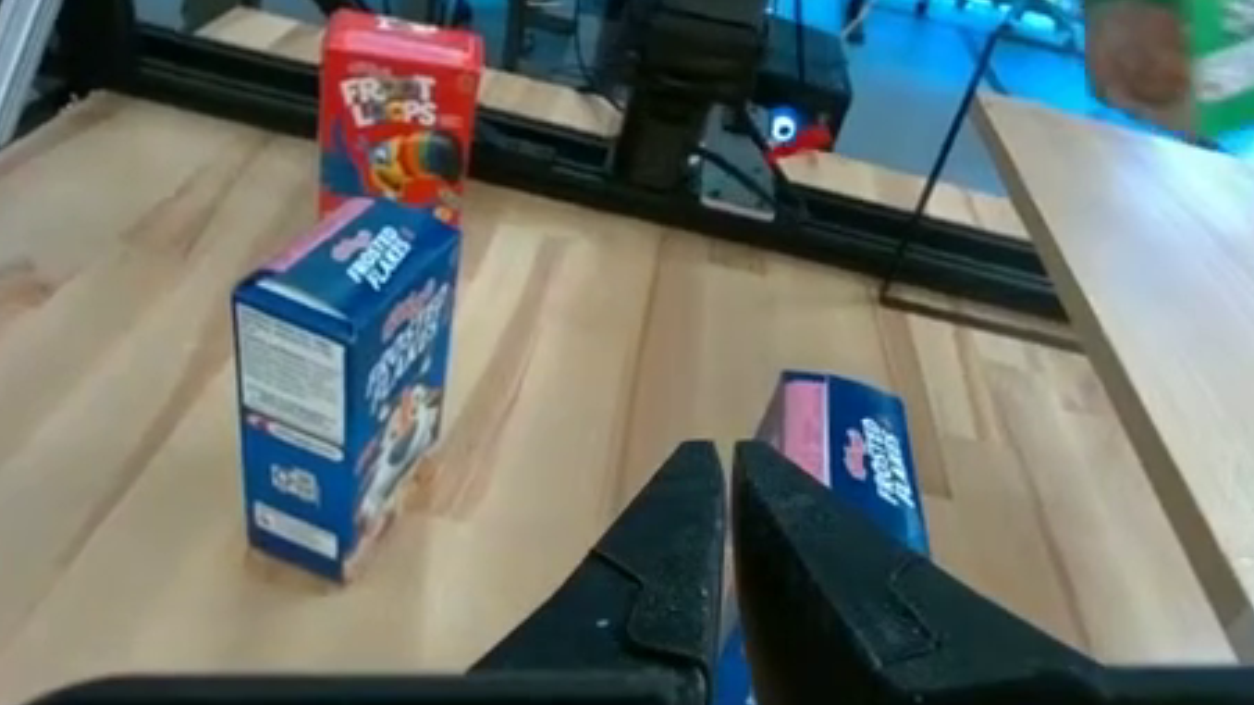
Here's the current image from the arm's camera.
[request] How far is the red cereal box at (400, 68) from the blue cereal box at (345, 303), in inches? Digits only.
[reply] 8.1
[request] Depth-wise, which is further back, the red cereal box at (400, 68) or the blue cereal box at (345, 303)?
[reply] red cereal box
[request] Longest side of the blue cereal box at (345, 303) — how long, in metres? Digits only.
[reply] 0.135
